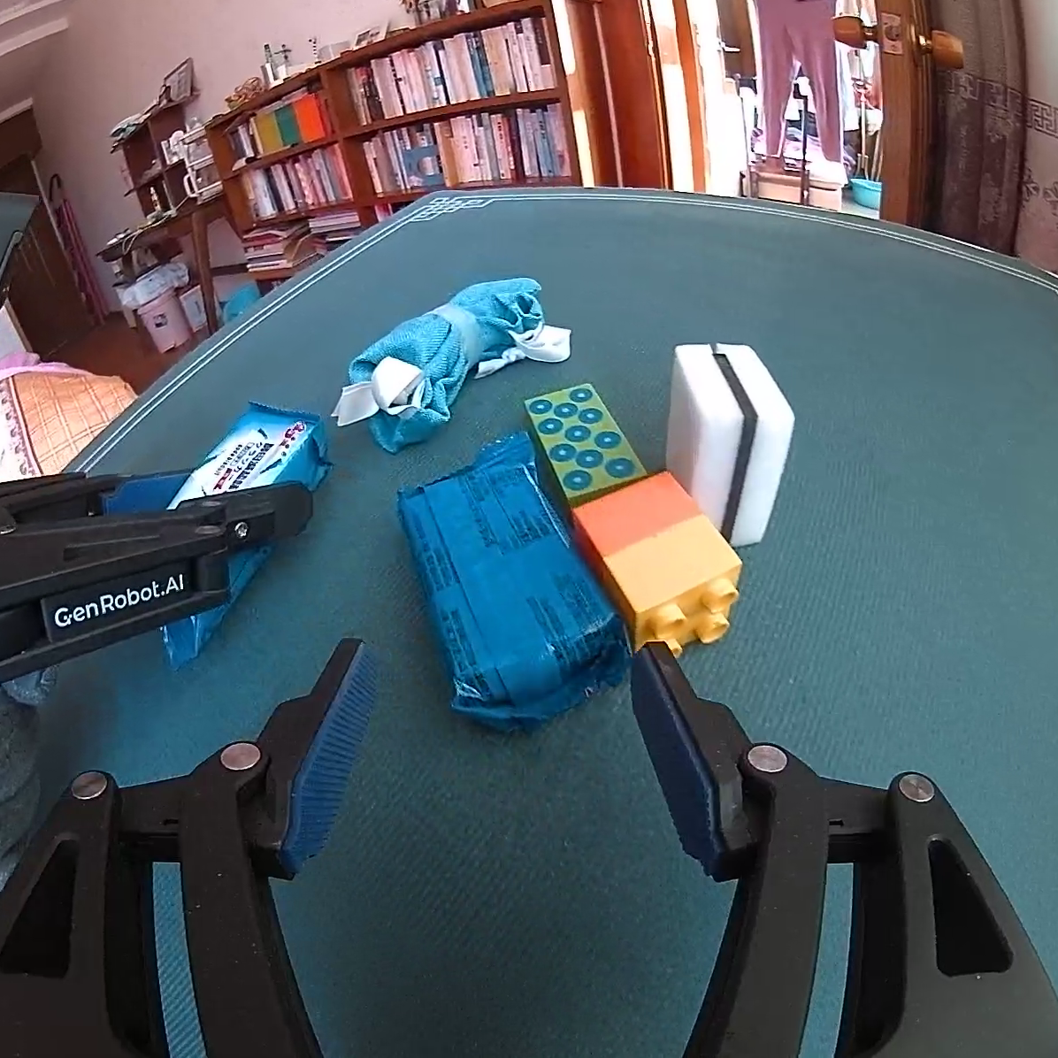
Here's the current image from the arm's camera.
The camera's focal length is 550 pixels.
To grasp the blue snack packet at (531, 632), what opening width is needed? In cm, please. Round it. The blue snack packet at (531, 632) measures 4 cm across.
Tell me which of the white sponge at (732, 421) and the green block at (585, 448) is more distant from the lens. Given the white sponge at (732, 421) and the green block at (585, 448), the farther one from the lens is the green block.
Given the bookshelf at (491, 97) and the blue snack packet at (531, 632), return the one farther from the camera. For the bookshelf at (491, 97) versus the blue snack packet at (531, 632), the deeper object is the bookshelf.
